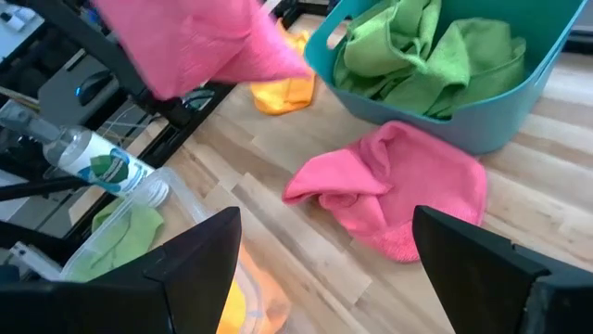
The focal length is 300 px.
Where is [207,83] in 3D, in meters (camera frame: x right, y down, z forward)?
(-0.223, -0.196, 0.700)

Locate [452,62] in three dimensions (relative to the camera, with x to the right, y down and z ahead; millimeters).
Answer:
(166, -117, 332)

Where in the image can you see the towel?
(194, 42)

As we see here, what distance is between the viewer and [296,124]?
0.527 meters

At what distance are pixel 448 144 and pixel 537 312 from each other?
32.0cm

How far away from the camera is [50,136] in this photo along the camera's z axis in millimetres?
414

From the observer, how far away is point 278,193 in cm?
46.5

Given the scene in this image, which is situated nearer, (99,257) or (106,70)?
(99,257)

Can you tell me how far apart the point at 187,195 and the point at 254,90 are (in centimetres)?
31.0

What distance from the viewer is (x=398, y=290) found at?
0.320 meters

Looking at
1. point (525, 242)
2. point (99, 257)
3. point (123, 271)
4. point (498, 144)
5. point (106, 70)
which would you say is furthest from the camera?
point (106, 70)

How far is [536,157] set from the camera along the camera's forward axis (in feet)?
1.066

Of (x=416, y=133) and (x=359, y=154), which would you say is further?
(x=359, y=154)

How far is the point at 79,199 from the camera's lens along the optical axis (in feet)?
2.457

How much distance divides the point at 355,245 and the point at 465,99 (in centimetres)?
21.1

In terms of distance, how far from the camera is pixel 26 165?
2.903 m

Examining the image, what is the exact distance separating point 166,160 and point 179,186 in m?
0.352

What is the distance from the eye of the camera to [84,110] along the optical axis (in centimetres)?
87.7
